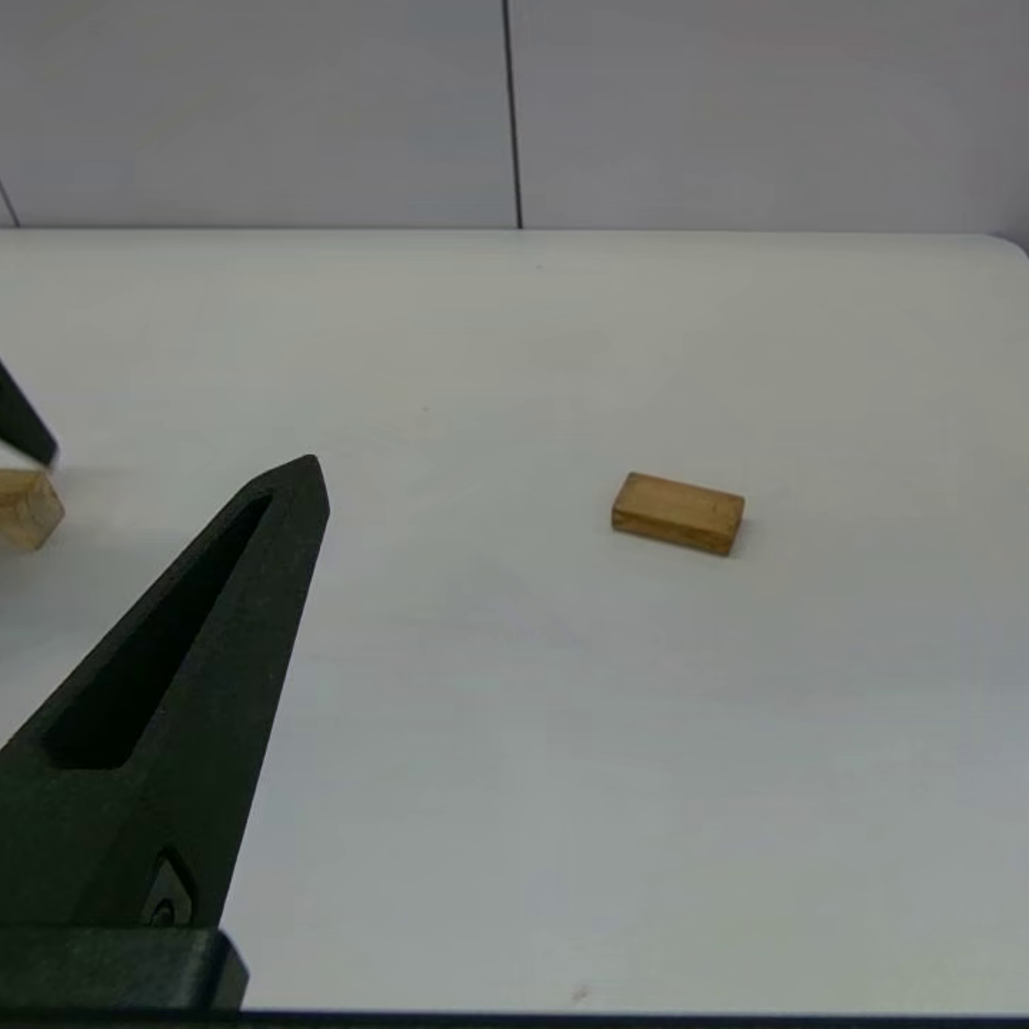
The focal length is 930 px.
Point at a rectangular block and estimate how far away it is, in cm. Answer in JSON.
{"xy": [679, 512], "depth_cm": 42.7}
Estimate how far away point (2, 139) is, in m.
0.666
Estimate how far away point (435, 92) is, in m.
0.629
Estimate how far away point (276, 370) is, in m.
0.554
